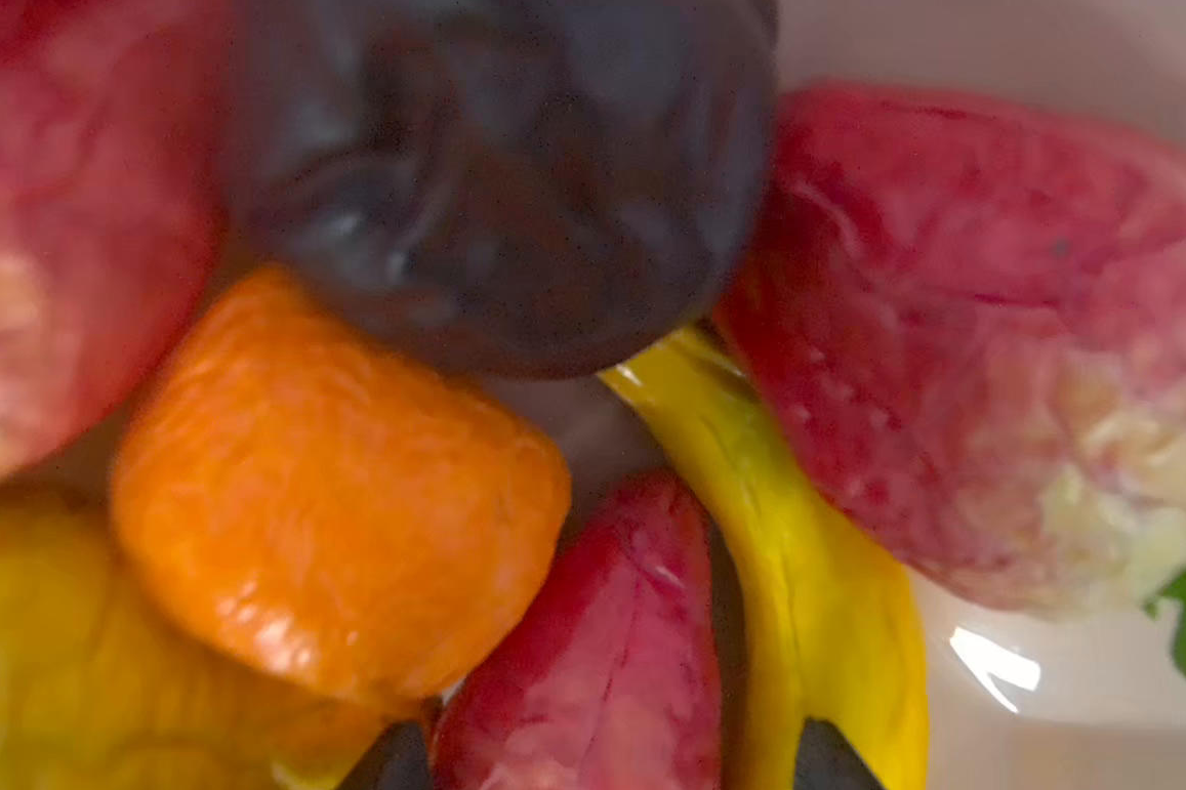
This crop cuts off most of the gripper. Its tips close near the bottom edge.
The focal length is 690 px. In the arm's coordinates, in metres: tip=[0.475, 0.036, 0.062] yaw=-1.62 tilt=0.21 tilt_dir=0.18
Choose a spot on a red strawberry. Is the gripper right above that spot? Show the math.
Red strawberry: pixel (1038, 333)
Going straight down, the gripper lands at: (600, 763)
Error right in the picture ≈ 0.046 m
Error up in the picture ≈ 0.057 m
Picture right, in the arm's axes = (cos(yaw), sin(yaw)) = (cos(-1.62), sin(-1.62)) = (-0.049, -0.999)
Picture up, in the arm's axes = (-sin(yaw), cos(yaw)) = (0.999, -0.049)
Move = error right · picture right + error up · picture up = 0.046 · (-0.049, -0.999) + 0.057 · (0.999, -0.049) = (0.055, -0.049) m
Goal = tip + move = (0.475, 0.036) + (0.055, -0.049) = (0.530, -0.013) m
Distance to move = √(0.055² + (-0.049)²) = 0.074 m
Lined up (within 0.02 m)? 0.074 ≥ 0.02, so no
